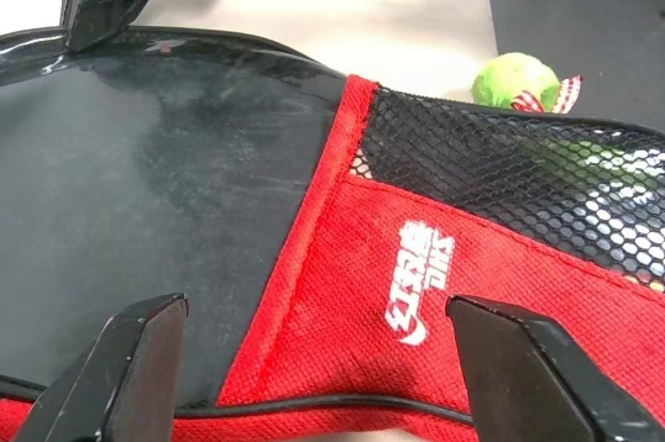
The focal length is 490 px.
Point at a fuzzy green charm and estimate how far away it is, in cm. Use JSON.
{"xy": [511, 74], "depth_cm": 20.7}
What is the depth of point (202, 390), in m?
0.120
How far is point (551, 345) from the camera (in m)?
0.073
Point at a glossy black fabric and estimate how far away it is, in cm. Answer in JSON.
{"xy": [63, 189], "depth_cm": 15.9}
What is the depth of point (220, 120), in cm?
17.8
